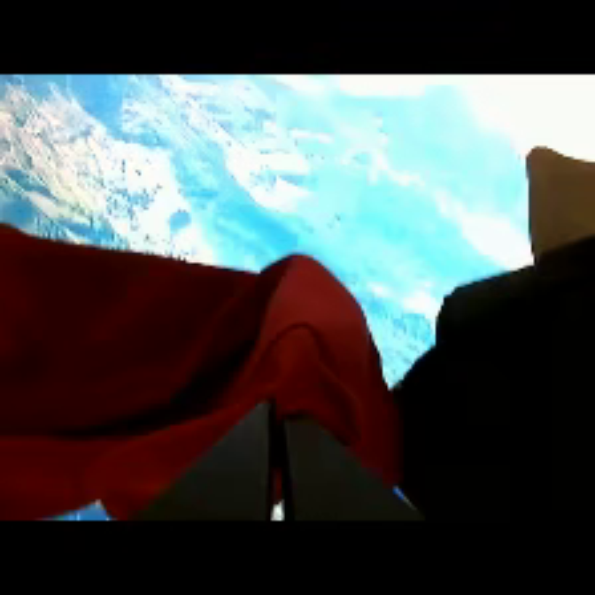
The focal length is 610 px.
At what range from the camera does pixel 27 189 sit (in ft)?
1.929

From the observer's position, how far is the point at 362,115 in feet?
1.814

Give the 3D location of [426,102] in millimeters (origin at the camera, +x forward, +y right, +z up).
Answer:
(547, 150, 205)

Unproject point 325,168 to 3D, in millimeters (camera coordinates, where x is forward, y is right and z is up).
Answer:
(555, 61, 148)

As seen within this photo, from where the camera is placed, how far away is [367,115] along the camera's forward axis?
0.552 m

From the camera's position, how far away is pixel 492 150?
53.9 cm

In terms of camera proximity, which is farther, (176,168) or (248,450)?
(176,168)

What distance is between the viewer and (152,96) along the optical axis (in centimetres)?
57.9

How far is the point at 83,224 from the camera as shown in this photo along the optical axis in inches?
22.81

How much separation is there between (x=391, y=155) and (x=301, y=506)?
1.625 ft

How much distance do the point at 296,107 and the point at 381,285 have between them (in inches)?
7.17

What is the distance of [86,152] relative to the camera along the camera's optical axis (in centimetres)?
58.4

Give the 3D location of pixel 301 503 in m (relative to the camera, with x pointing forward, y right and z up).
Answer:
(0.105, 0.007, -0.030)

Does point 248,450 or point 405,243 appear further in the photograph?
point 405,243

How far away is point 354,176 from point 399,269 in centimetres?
9.4

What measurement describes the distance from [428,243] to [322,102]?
0.162 meters

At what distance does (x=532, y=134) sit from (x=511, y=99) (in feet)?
0.119

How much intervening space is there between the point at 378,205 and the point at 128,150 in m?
0.240

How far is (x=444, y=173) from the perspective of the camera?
0.542 meters

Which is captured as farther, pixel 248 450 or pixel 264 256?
pixel 264 256

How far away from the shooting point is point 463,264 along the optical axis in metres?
0.535
